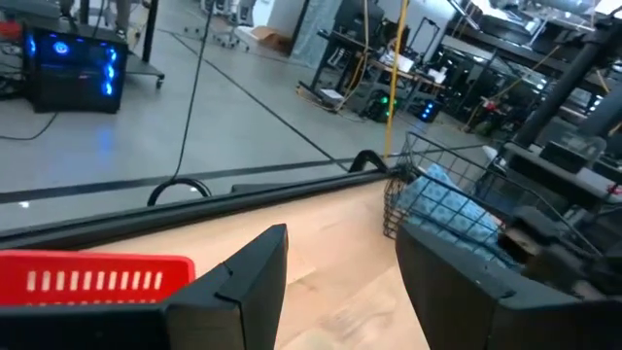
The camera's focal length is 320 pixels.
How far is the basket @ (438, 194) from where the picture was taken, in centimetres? 47.9
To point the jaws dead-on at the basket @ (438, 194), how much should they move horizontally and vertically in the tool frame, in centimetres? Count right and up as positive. +17.9, -13.1
